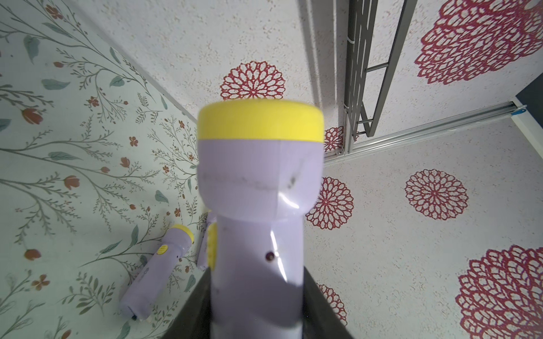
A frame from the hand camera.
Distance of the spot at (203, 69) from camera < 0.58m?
Yes
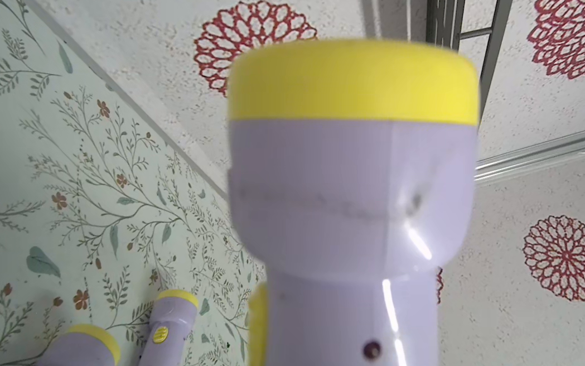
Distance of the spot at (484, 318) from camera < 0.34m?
No
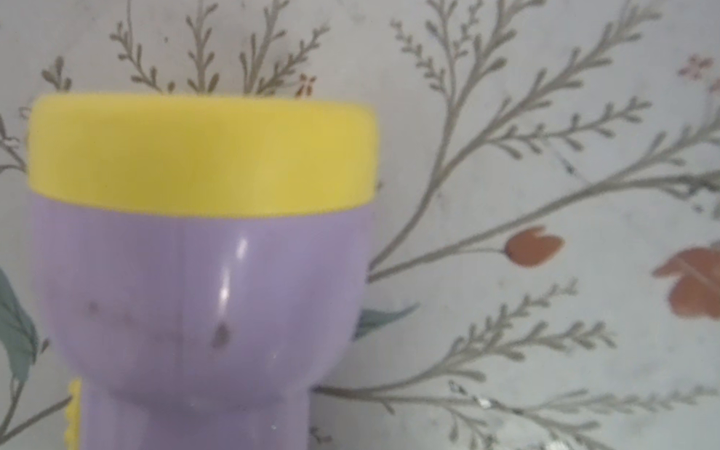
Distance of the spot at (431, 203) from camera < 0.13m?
Yes
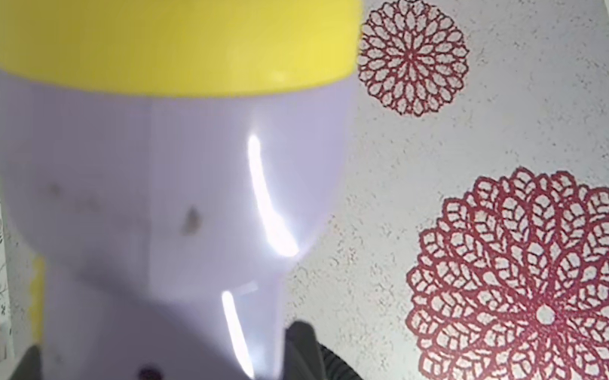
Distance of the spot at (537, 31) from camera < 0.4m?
No
